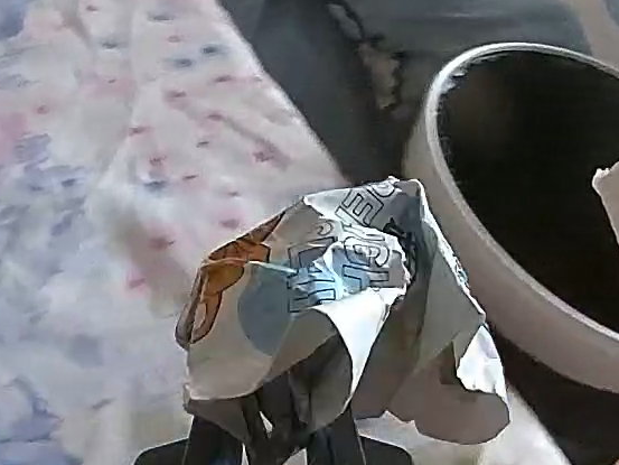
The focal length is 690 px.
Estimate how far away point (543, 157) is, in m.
0.392
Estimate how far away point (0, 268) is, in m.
0.233
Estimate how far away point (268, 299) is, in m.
0.098
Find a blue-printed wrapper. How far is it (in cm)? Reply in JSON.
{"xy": [339, 306], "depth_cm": 9.5}
